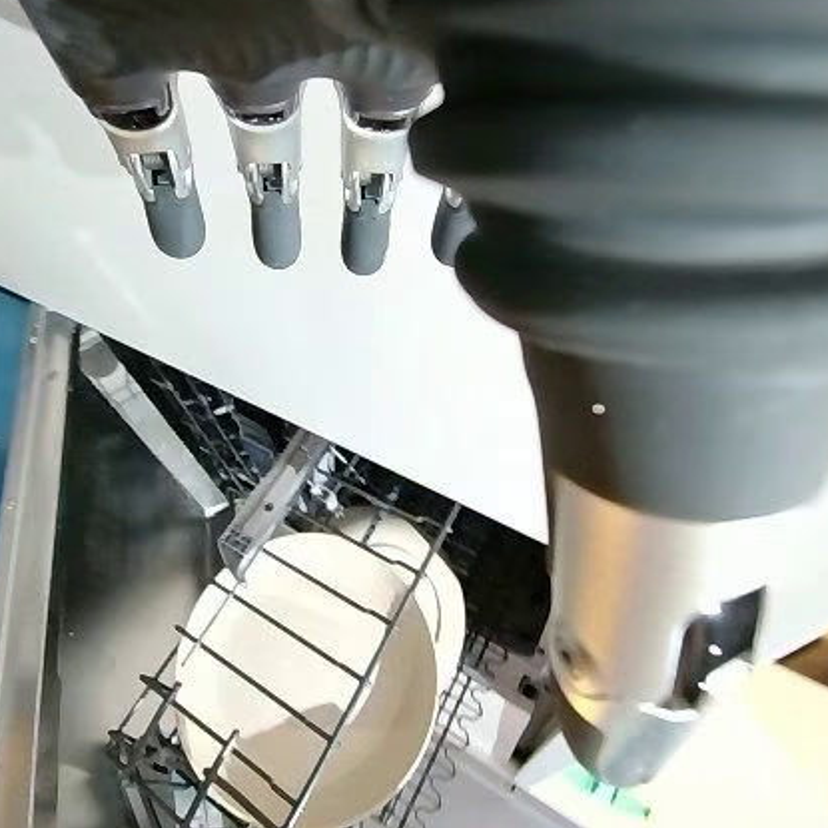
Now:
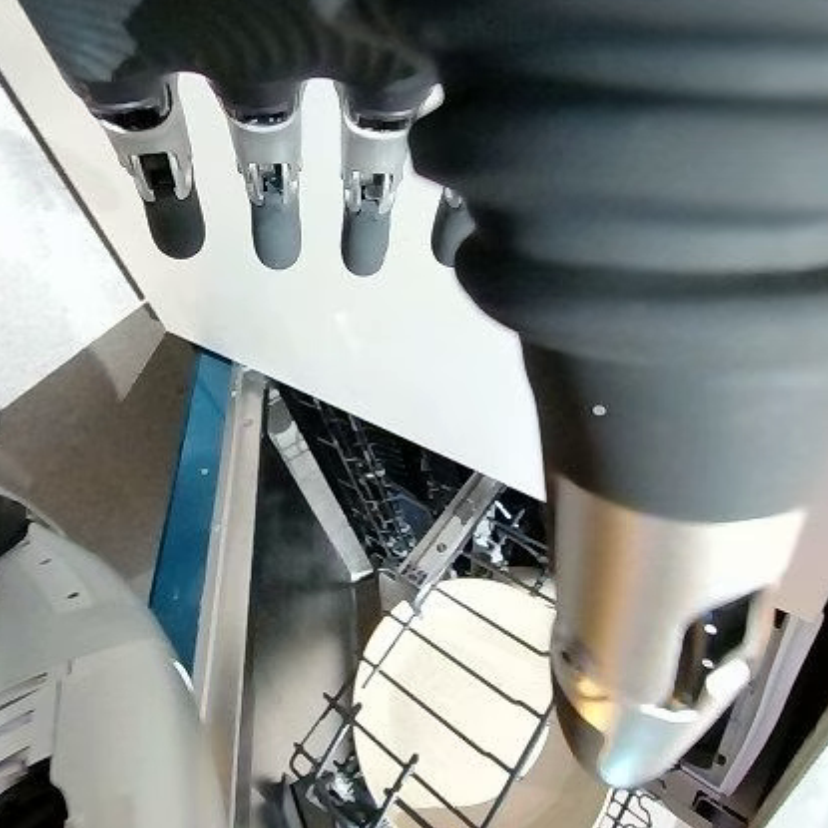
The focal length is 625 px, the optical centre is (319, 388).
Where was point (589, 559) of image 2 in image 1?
on the gripper
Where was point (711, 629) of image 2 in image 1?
on the gripper
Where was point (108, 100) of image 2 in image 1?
on the gripper
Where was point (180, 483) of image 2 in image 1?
out of view
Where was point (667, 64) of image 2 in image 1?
on the gripper
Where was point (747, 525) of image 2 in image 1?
on the gripper
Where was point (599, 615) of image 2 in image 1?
on the gripper
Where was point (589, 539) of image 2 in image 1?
on the gripper
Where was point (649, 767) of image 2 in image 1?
on the gripper
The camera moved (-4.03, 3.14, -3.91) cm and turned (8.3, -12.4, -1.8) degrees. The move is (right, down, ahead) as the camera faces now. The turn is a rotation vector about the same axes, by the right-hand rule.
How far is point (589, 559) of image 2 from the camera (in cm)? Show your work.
Match in image 1: it moves with the camera, so can't triangulate
Depth by eye ≈ 7.8 cm
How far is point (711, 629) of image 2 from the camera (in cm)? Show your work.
Match in image 1: it moves with the camera, so can't triangulate
Depth by eye ≈ 7.6 cm
